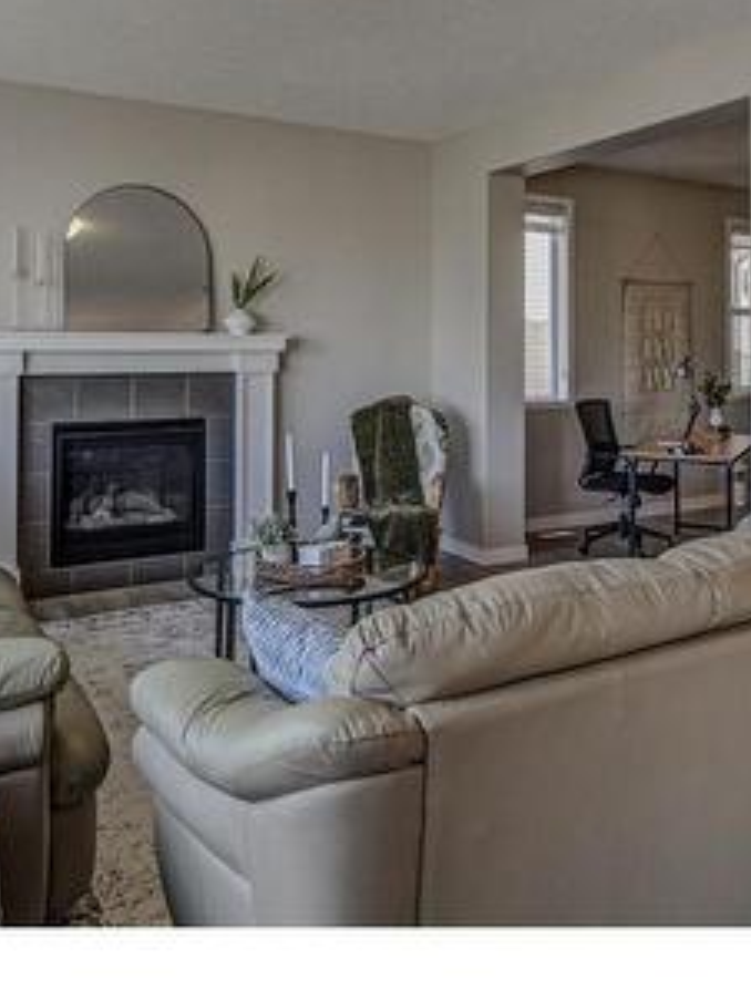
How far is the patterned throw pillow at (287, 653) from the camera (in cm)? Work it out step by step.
Edges: (291, 602), (291, 700)
Actual size ~ 18.1 cm
Size in the image = 700 - 602 = 98 px
Focal length ~ 920 px
Distance from the camera = focal length * actual size / size in the image = 920 * 18.1 / 98 = 169.9 cm
